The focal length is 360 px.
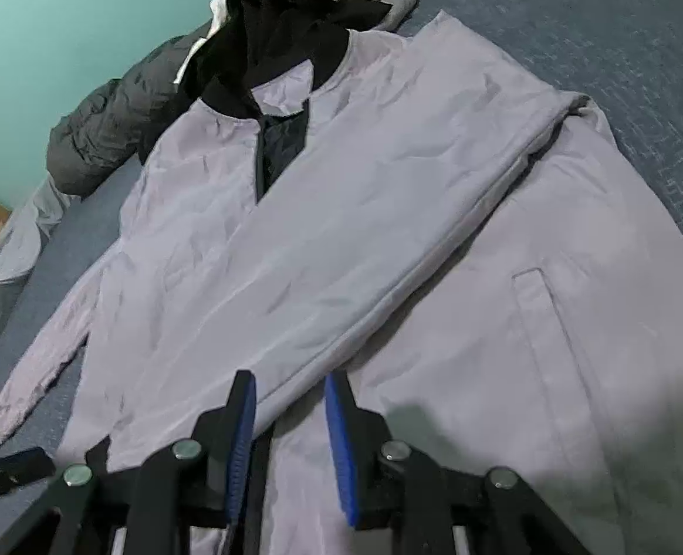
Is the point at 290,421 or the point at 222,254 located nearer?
the point at 290,421

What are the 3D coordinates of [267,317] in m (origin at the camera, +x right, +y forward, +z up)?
(-0.046, 0.223, -0.025)

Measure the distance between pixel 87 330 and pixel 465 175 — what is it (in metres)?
0.434

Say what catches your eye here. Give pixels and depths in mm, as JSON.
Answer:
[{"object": "folded sleeve", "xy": [350, 274], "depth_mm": 205}, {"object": "dark grey quilt", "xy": [103, 135], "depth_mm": 801}]

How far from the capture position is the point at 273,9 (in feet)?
1.408

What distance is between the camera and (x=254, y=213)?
0.292 metres

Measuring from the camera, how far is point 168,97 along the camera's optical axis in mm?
744

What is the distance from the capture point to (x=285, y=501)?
0.148 m

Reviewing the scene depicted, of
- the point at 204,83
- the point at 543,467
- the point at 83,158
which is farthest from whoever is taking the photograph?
the point at 83,158

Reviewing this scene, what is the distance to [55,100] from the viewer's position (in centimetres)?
100.8

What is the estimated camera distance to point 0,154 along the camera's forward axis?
1111mm

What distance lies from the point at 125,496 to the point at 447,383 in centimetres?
13.3

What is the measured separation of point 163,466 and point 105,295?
36.4 cm

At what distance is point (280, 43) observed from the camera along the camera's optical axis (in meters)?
0.431

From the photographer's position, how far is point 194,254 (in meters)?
0.316

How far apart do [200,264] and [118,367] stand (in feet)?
0.418

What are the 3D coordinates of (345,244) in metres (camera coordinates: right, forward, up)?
(0.002, 0.221, 0.020)

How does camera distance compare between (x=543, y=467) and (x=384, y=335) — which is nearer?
(x=543, y=467)
